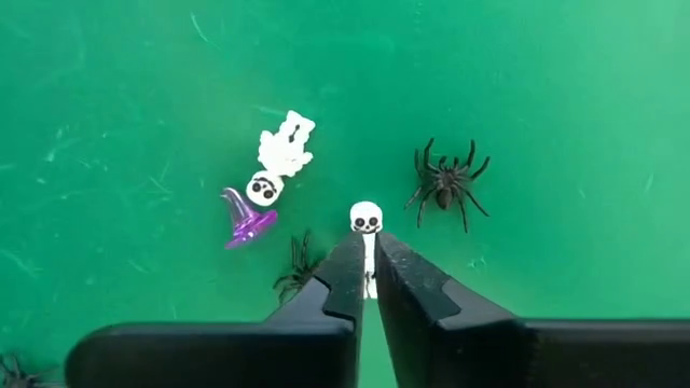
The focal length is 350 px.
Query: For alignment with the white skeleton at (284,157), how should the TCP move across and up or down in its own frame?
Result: Go 32 millimetres left and 22 millimetres up.
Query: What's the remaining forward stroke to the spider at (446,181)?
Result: Looks like 27 millimetres.
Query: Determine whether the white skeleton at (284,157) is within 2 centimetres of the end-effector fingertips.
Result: nope
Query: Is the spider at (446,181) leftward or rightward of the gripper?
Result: Pretty sure it's right.
